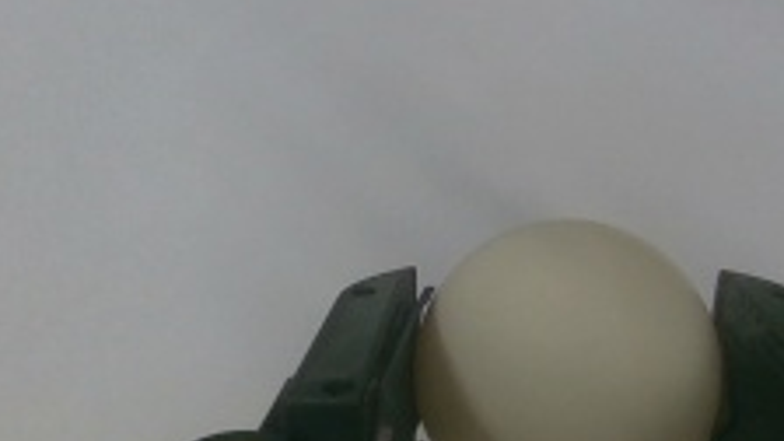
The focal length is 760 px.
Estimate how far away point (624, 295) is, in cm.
9.0
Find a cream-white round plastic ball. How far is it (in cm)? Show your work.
Position in the image: (572, 376)
Endpoints: (418, 374), (719, 374)
Apparent size = 719 - 418 = 301 px
Real size ≈ 3.7 cm
Depth = focal length * real size / apparent size = 760 * 3.7 / 301 = 9.3 cm
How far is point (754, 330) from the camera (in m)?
0.09
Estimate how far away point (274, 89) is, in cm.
22.7
